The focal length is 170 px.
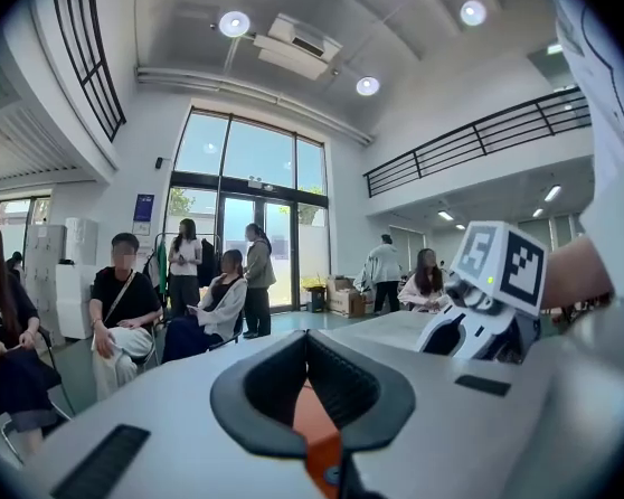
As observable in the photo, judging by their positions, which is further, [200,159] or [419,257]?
[200,159]

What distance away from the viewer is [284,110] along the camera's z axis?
3285 mm

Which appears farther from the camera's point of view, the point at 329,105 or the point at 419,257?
the point at 329,105

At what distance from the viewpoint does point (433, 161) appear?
9.925 feet

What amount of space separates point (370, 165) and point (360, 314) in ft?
13.000

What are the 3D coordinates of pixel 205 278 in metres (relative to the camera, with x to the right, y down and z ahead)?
(-1.700, 0.455, 2.387)

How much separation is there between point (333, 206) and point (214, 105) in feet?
11.485

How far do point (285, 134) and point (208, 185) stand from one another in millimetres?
2322

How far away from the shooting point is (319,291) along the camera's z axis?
136.83 inches

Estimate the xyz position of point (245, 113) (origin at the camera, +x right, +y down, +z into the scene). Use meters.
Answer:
(-1.442, -3.023, 2.984)

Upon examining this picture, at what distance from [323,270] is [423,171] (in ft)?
10.660

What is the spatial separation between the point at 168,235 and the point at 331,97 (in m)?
5.192

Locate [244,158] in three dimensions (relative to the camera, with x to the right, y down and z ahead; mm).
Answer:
(-1401, -1919, 3133)

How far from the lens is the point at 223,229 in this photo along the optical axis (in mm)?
2864

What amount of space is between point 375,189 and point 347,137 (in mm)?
1747

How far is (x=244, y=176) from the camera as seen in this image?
311.7 centimetres

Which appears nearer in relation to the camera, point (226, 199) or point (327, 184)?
point (226, 199)

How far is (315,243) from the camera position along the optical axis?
3.887m

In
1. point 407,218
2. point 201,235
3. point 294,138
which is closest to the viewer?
point 201,235

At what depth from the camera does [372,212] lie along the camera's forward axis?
4343 mm

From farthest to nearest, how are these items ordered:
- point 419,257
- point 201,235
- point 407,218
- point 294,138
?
point 407,218
point 294,138
point 201,235
point 419,257

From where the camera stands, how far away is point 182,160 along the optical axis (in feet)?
8.020

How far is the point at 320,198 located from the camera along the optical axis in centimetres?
399.6
